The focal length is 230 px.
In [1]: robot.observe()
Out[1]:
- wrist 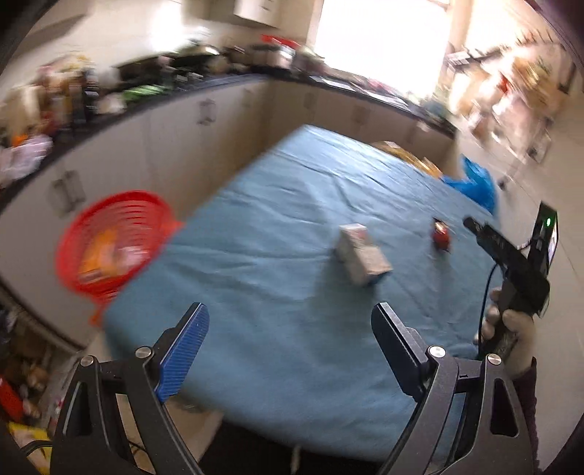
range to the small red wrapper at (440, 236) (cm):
34.7
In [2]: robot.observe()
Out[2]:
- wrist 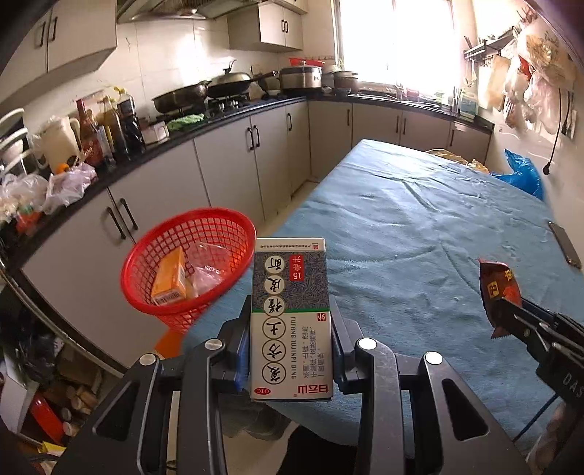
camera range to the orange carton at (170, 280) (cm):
27.8
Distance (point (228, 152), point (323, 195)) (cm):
76.4
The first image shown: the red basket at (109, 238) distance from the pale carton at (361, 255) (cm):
39.3
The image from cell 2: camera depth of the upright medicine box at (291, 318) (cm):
9.1
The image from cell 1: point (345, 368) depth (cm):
19.6
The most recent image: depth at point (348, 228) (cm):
30.1
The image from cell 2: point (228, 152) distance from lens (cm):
95.8
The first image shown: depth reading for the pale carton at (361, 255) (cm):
26.2
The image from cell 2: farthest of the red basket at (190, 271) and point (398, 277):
red basket at (190, 271)
